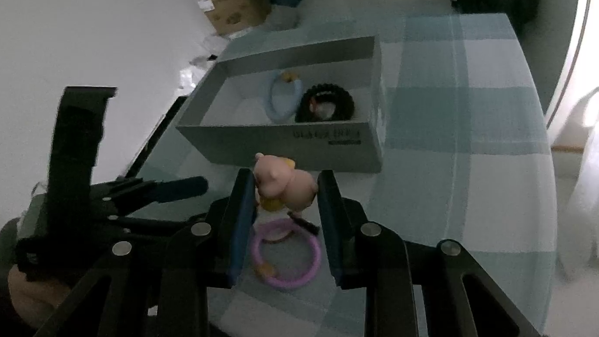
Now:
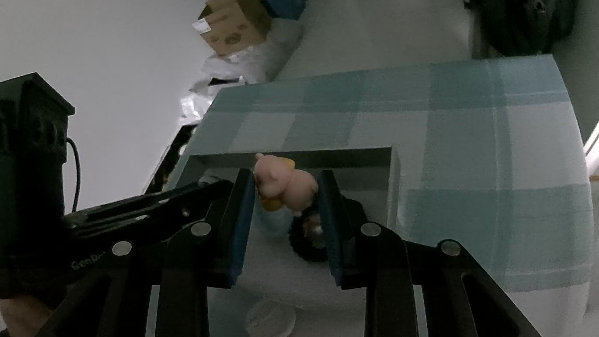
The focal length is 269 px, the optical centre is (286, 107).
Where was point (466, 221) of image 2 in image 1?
[434, 102]
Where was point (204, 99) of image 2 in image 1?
[202, 71]
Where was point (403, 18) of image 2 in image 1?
[393, 11]
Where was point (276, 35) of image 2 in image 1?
[274, 19]
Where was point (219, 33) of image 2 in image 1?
[221, 12]
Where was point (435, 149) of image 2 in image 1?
[408, 62]
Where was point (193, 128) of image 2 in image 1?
[189, 99]
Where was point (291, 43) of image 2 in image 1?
[287, 27]
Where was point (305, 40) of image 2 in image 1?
[301, 26]
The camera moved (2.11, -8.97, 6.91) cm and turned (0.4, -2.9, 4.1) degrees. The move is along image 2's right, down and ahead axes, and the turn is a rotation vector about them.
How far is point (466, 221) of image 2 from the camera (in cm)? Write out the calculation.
Same point in image 1: (434, 102)
Lens distortion: too large to triangulate
Depth by eye ~ 13.8 cm
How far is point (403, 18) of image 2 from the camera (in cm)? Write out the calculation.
Same point in image 1: (393, 11)
Lens distortion: too large to triangulate
Depth by eye ~ 97.8 cm
